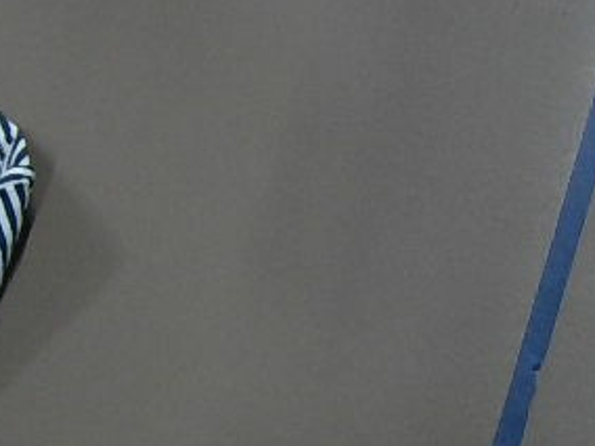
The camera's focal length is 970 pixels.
- Where along the depth axis is the point at (x=474, y=116), counting from the camera? A rough figure will do.
- Somewhere near 39 cm.
- Estimate the distance that separates the point at (x=474, y=116) and the point at (x=585, y=258). A rough figure will do.
- Close to 7 cm.
- What's the distance between the point at (x=386, y=204) and the point at (x=273, y=411)? A rough figure will do.
- Best guess: 9 cm.
